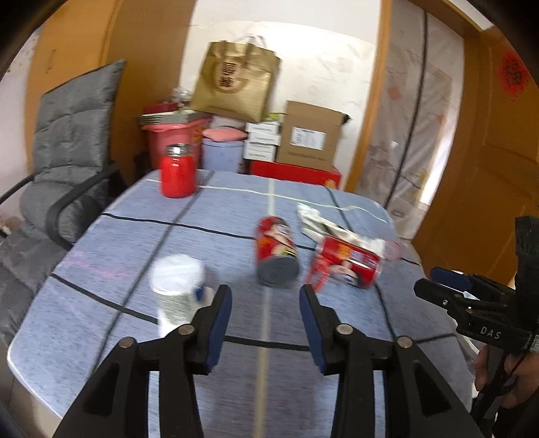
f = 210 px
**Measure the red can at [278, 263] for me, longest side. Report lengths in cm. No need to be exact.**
9 centimetres

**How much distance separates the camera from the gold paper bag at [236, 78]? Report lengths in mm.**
579 millimetres

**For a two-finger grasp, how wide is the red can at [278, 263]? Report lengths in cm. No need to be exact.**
5 centimetres

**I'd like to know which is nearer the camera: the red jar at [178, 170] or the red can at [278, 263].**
The red can

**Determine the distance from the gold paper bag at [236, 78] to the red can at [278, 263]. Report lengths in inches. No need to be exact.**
28 inches

